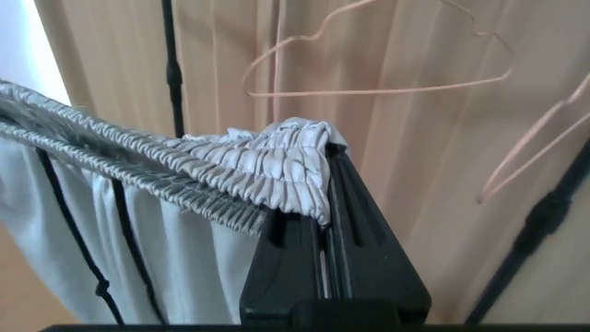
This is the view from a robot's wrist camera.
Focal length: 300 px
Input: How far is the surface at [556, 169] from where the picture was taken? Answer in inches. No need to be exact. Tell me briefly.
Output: About 27 inches from the camera.
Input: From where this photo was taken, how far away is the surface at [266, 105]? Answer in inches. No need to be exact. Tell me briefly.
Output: The depth is 36 inches.
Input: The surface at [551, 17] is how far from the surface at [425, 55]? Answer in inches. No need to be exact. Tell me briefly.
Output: Around 9 inches, point to point.
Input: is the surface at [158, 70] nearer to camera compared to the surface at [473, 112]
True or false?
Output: false
